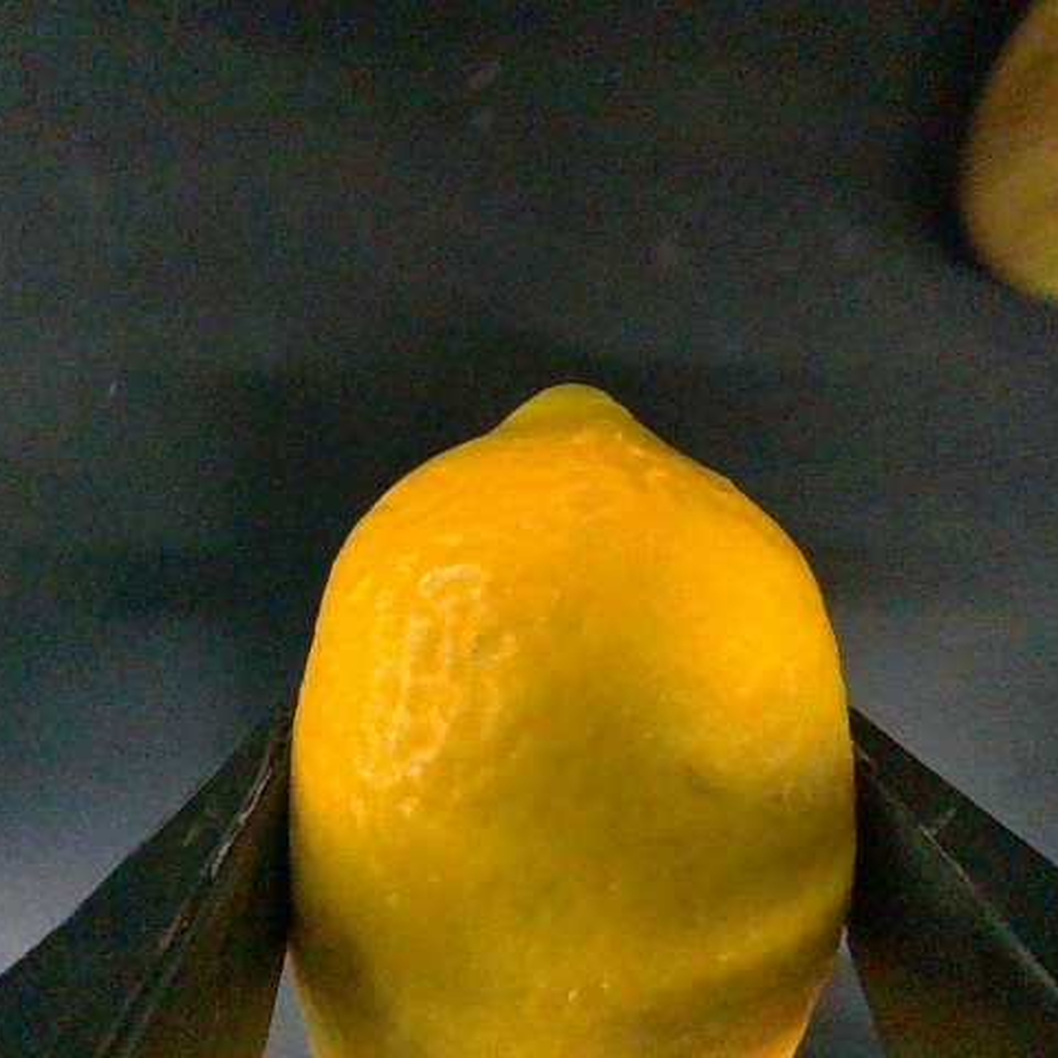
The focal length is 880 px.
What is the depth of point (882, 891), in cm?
8.2
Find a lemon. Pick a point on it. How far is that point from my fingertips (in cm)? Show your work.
Where the fingertips would meet: pixel (549, 737), depth ≈ 10.0 cm
Lemon: pixel (567, 662), depth ≈ 7.4 cm
Forward = object depth - fingertip depth = 7.4 - 10.0 = -2.6 cm
Right of the fingertips ≈ -0.1 cm
Down from the fingertips ≈ -1.2 cm
Straight-line distance = √(forward² + right² + down²) = √((-2.6)² + (-0.1)² + (-1.2)²) = 2.9 cm
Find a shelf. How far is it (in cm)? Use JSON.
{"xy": [106, 263], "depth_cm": 15.1}
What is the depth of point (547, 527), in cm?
7.8
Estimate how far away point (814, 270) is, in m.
0.152
